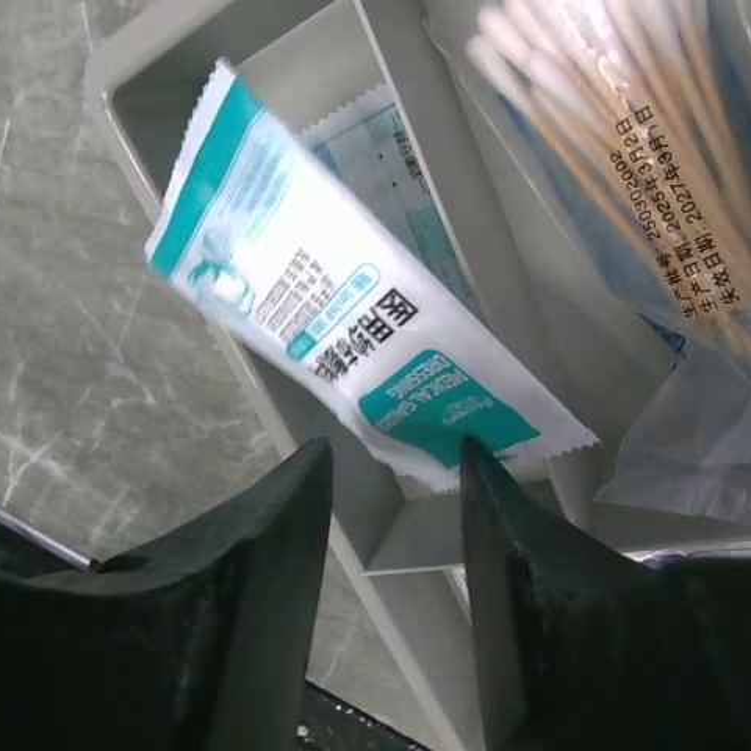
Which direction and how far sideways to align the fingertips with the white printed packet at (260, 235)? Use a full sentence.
The side-to-side move that centers the gripper on the white printed packet at (260, 235) is 2.7cm left.
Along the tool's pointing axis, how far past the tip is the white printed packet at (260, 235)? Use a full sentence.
Along where the gripper points, the separation between its tips and the white printed packet at (260, 235) is 2.0cm.
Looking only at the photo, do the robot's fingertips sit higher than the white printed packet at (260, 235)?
No.
